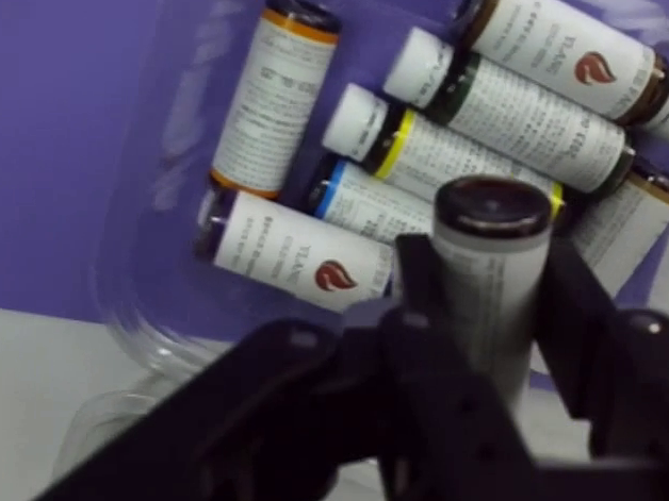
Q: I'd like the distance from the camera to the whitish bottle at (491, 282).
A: Roughly 15 cm.
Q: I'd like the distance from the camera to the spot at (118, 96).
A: Roughly 26 cm.
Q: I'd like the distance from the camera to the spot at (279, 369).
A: Roughly 11 cm.
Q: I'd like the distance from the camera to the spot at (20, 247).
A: Roughly 28 cm.
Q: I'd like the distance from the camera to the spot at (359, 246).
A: Roughly 23 cm.
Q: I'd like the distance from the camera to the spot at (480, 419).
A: Roughly 10 cm.
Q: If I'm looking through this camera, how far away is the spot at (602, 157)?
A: Roughly 23 cm.
